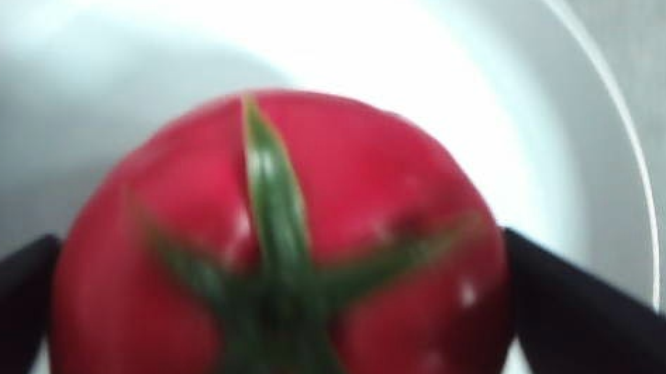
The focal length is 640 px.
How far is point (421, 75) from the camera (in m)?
0.172
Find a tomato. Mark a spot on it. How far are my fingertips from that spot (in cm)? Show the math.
Where the fingertips would meet: pixel (285, 248), depth ~ 12.3 cm
Tomato: pixel (287, 266), depth ~ 9.5 cm
Forward = object depth - fingertip depth = 9.5 - 12.3 = -2.8 cm
Right of the fingertips ~ 0.0 cm
Down from the fingertips ~ -0.4 cm
Total distance = sqrt(forward**2 + right**2 + down**2) = sqrt((-2.8)**2 + 0.0**2 + (-0.4)**2) = 2.8 cm
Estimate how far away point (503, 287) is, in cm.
10.5
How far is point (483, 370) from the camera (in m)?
0.100
